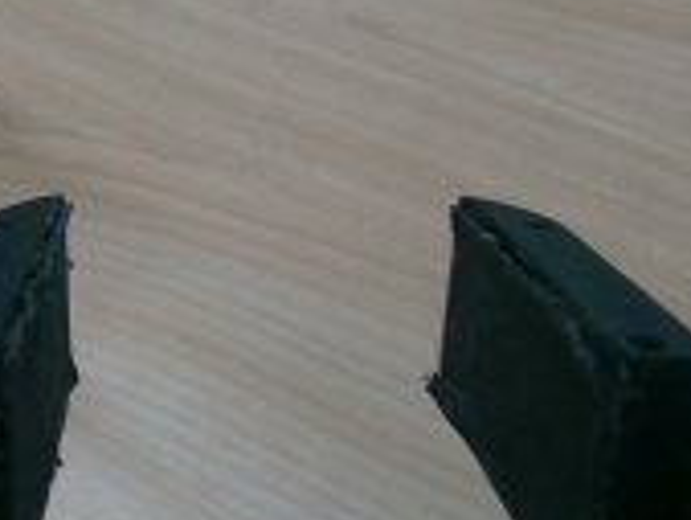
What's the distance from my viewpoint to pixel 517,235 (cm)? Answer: 9.3
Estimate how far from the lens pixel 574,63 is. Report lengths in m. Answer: 0.308
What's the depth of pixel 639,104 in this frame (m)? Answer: 0.295
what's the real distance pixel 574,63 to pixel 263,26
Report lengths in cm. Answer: 10.6
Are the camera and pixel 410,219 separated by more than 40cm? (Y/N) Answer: N.
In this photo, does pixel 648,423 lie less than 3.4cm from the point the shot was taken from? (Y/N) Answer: N.
